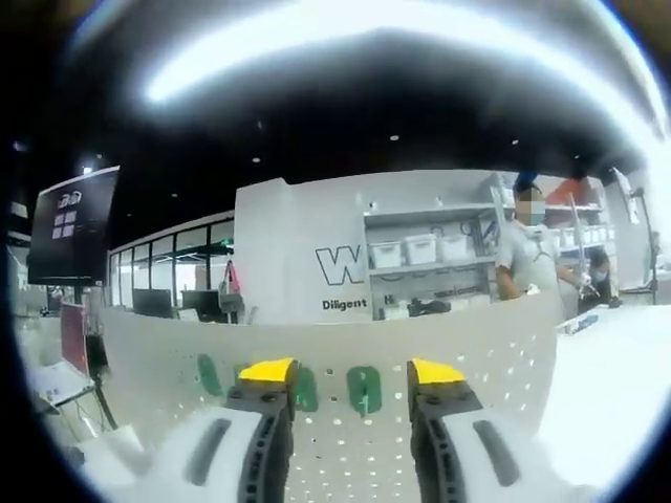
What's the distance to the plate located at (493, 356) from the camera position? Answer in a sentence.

Measured from the camera, the plate located at (493, 356) is 14 centimetres away.

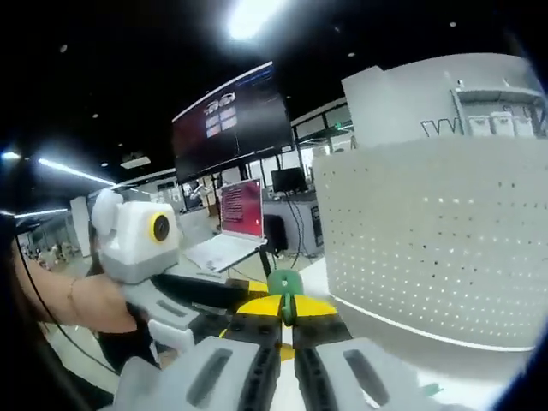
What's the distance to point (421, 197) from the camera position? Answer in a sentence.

Measured from the camera, point (421, 197) is 22 centimetres away.

